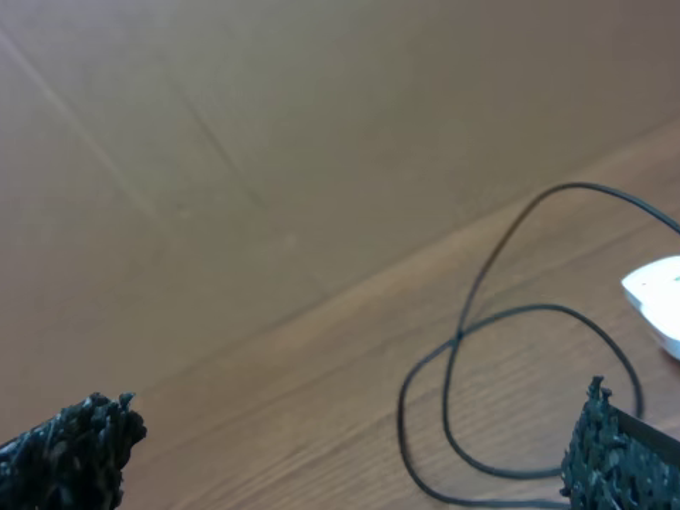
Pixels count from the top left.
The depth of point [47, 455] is 0.07 m.
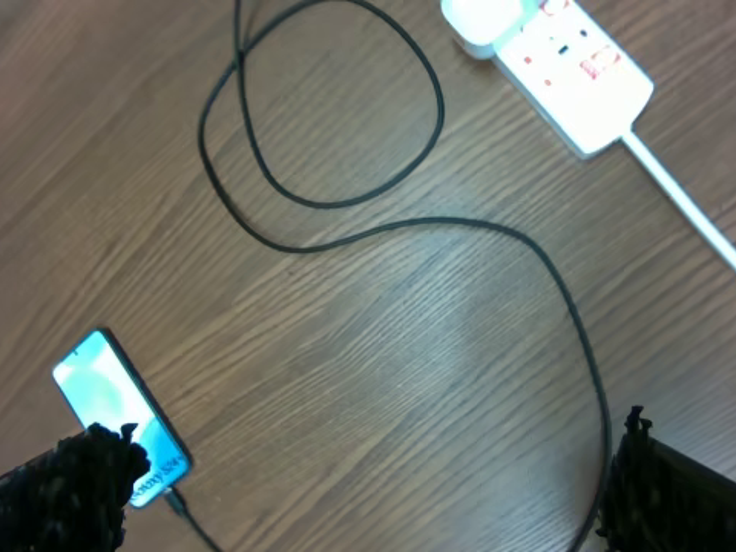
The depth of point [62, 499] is 0.08 m.
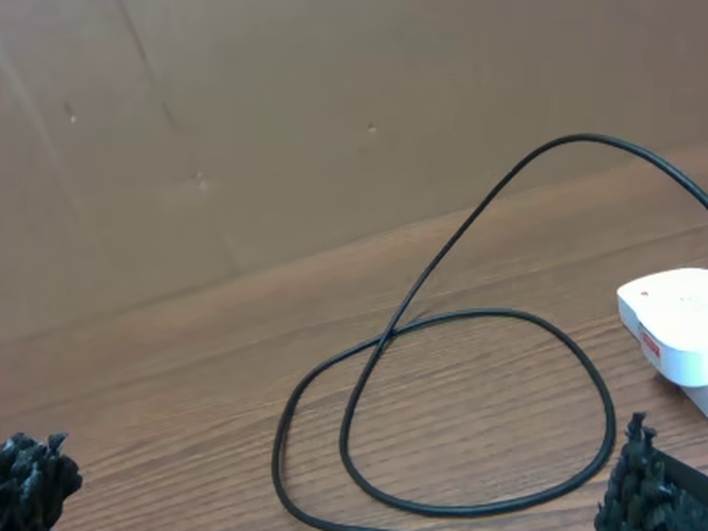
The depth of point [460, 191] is 0.61 m.
